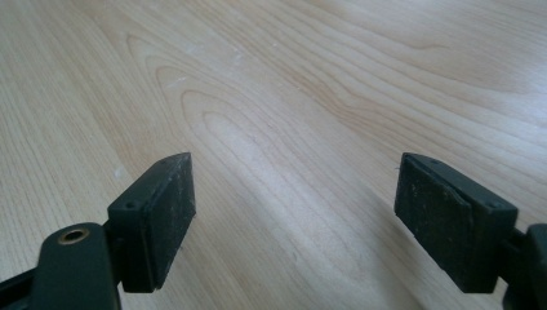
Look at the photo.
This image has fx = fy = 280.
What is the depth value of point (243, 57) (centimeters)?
16.8
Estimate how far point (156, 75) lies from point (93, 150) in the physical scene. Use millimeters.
56
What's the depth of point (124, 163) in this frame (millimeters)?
132
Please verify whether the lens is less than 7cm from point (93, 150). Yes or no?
no
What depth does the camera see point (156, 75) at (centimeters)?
16.4
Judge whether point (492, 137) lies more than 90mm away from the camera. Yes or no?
yes
